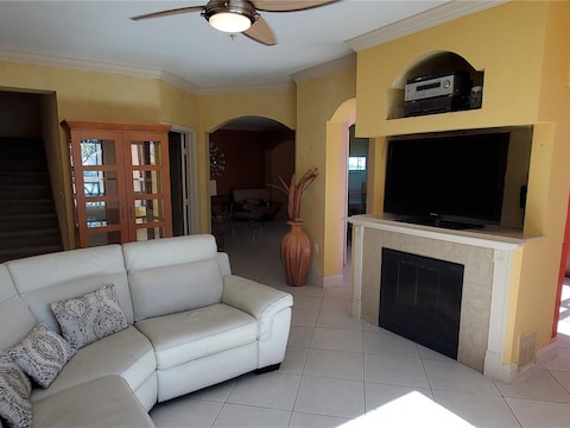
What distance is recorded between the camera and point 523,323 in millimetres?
2628

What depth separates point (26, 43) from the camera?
345 centimetres

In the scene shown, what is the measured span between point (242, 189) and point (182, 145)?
4586 millimetres

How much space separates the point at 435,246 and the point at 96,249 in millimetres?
2549

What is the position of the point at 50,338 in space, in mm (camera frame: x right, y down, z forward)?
(-1270, 672, 1999)

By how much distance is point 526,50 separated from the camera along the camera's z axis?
92.6 inches

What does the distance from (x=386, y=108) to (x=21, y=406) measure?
10.2ft

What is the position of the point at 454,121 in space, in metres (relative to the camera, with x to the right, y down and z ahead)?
(1.22, -0.67, 2.74)

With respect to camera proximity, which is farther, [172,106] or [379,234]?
[172,106]

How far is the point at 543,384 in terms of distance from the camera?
8.52 feet

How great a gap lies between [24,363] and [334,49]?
11.3 feet

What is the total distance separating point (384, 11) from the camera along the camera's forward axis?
8.91 ft

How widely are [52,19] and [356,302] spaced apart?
139 inches

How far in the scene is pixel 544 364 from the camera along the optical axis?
285 centimetres

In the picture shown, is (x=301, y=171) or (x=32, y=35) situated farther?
(x=301, y=171)

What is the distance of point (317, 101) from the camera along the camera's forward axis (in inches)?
175

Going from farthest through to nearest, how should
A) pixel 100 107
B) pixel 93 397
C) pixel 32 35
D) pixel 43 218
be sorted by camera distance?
pixel 43 218 > pixel 100 107 > pixel 32 35 > pixel 93 397

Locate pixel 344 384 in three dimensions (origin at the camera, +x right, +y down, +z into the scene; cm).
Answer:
(41, 117, 258)

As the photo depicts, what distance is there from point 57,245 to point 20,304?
11.0 ft

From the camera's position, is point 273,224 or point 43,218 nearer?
point 43,218

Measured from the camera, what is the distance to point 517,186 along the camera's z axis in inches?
111

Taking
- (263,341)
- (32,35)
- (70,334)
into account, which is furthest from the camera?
(32,35)

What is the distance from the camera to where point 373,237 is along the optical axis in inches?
137
